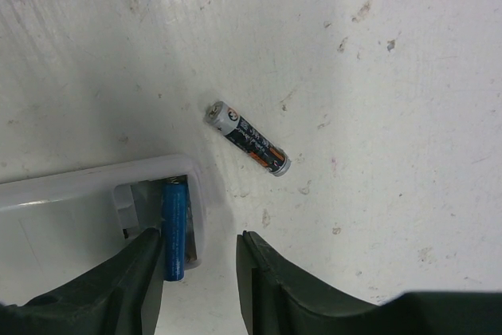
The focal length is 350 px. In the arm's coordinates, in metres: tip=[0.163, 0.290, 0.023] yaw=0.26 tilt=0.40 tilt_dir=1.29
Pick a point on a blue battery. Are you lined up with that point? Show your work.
Blue battery: pixel (173, 227)
Going straight down, the gripper lands at: (197, 223)
Error right in the image ≈ -0.013 m
Error up in the image ≈ 0.011 m
Image right, in the arm's axes = (cos(yaw), sin(yaw)) = (cos(0.26), sin(0.26)) = (0.966, 0.257)
Image up, in the arm's axes = (-sin(yaw), cos(yaw)) = (-0.257, 0.966)
Move = error right × image right + error up × image up = -0.013 × (0.966, 0.257) + 0.011 × (-0.257, 0.966) = (-0.015, 0.007) m
Goal = tip + move = (0.163, 0.290) + (-0.015, 0.007) = (0.148, 0.297) m
Distance to move = √((-0.015)² + 0.007²) = 0.017 m
Lined up (within 0.02 m)? 0.017 < 0.02, so yes
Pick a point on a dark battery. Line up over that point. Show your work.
Dark battery: pixel (246, 137)
Going straight down, the gripper lands at: (197, 223)
Error right in the image ≈ 0.019 m
Error up in the image ≈ 0.040 m
Image right, in the arm's axes = (cos(yaw), sin(yaw)) = (cos(0.26), sin(0.26)) = (0.966, 0.257)
Image up, in the arm's axes = (-sin(yaw), cos(yaw)) = (-0.257, 0.966)
Move = error right × image right + error up × image up = 0.019 × (0.966, 0.257) + 0.040 × (-0.257, 0.966) = (0.008, 0.044) m
Goal = tip + move = (0.163, 0.290) + (0.008, 0.044) = (0.171, 0.334) m
Distance to move = √(0.008² + 0.044²) = 0.045 m
Lined up before the move (within 0.02 m)? 0.045 ≥ 0.02, so no
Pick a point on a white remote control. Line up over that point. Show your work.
White remote control: pixel (15, 231)
Going straight down, the gripper lands at: (197, 223)
Error right in the image ≈ -0.070 m
Error up in the image ≈ 0.013 m (measured in the arm's xy plane; from this camera angle, the point appears below the landing spot)
Image right, in the arm's axes = (cos(yaw), sin(yaw)) = (cos(0.26), sin(0.26)) = (0.966, 0.257)
Image up, in the arm's axes = (-sin(yaw), cos(yaw)) = (-0.257, 0.966)
Move = error right × image right + error up × image up = -0.070 × (0.966, 0.257) + 0.013 × (-0.257, 0.966) = (-0.071, -0.005) m
Goal = tip + move = (0.163, 0.290) + (-0.071, -0.005) = (0.092, 0.285) m
Distance to move = √((-0.071)² + (-0.005)²) = 0.071 m
Lined up before the move (within 0.02 m)? 0.071 ≥ 0.02, so no
